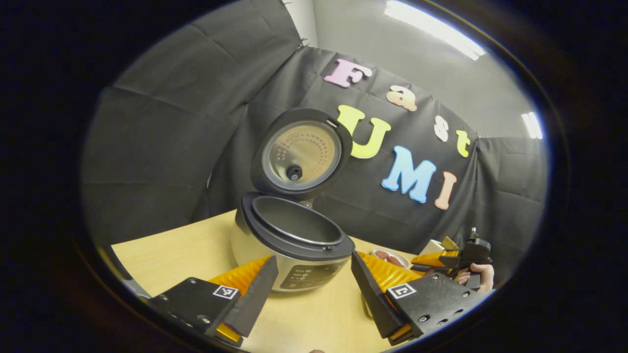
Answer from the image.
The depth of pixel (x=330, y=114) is 34.6 inches.
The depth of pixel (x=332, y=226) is 13.8 inches.
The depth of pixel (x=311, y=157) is 15.7 inches.
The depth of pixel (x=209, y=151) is 24.9 inches.
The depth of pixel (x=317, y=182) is 17.3 inches.
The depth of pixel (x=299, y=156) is 14.9 inches.
